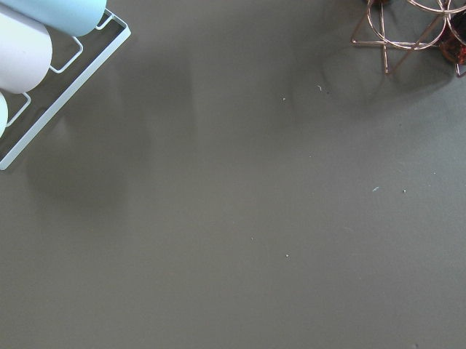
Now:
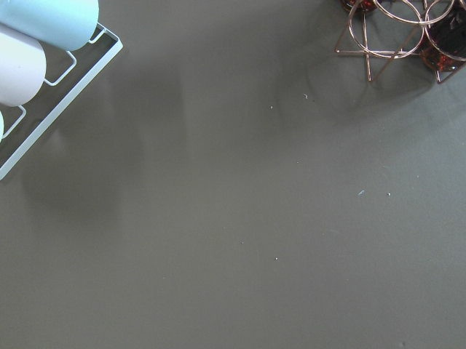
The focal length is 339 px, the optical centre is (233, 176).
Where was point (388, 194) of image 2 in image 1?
[403, 191]
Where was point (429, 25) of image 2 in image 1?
[450, 16]
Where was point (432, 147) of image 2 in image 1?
[450, 143]
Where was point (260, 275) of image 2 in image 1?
[269, 272]
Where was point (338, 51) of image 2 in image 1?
[354, 41]
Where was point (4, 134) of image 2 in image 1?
[9, 122]
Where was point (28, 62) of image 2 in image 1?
[34, 47]
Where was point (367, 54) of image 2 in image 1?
[384, 45]
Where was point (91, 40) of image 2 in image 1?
[98, 26]
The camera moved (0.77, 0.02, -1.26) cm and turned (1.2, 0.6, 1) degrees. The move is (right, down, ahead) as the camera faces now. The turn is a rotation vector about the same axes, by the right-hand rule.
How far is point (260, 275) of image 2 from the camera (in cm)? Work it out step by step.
Match in image 1: (269, 272)
Lens distortion: small
With the camera's turn undone = (269, 272) rotated by (-1.2, -0.6, -1) degrees = (267, 279)
Parallax in x = 267 - 260 = 7 px, too small to triangulate
Estimated depth ≈ 37.7 cm
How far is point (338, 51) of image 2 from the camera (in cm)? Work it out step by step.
Match in image 1: (354, 41)
Lens distortion: small
With the camera's turn undone = (354, 41) rotated by (-1.2, -0.6, -1) degrees = (347, 48)
Parallax in x = 347 - 338 = 9 px, too small to triangulate
Estimated depth ≈ 44.0 cm
